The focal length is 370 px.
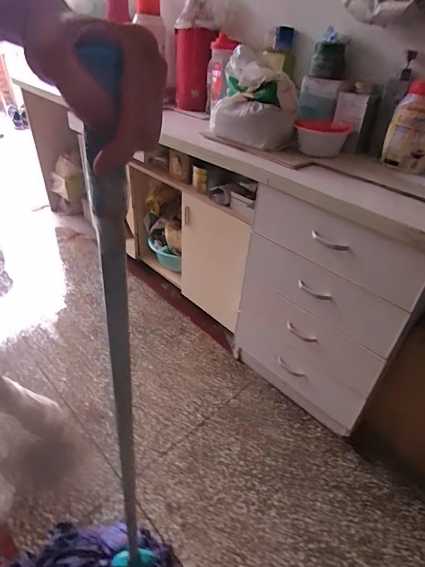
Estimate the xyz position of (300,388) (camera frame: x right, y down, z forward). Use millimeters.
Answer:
(286, 341, 1208)

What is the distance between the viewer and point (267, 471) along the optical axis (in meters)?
1.113

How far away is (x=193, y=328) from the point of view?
1.572 m

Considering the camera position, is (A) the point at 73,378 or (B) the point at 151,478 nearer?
(B) the point at 151,478

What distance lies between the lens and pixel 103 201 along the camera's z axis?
0.277 m

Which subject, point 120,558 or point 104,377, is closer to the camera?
point 120,558

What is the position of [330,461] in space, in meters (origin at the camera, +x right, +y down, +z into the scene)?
(0.365, 0.548, 1.139)

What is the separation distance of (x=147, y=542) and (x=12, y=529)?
355mm

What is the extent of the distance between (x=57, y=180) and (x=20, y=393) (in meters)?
1.460

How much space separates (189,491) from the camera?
41.88 inches

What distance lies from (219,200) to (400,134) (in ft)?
1.833

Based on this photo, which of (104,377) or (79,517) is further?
(104,377)

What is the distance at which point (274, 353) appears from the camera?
1.234m

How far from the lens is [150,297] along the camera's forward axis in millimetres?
1704

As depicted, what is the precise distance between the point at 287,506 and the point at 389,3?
1.340 m

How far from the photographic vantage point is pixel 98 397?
4.227 feet

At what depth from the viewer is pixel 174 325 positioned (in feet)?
5.180

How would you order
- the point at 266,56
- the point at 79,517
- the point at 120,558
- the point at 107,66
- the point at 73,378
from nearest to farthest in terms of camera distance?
the point at 107,66 < the point at 120,558 < the point at 79,517 < the point at 266,56 < the point at 73,378

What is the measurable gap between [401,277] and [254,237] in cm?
43.9

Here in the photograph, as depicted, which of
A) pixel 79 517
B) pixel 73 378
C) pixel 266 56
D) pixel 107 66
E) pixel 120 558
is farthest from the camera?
pixel 73 378

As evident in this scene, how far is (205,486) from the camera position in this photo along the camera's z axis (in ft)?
3.527

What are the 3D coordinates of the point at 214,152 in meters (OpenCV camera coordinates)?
(0.005, -0.393, 1.109)

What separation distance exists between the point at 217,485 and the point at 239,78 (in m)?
1.187
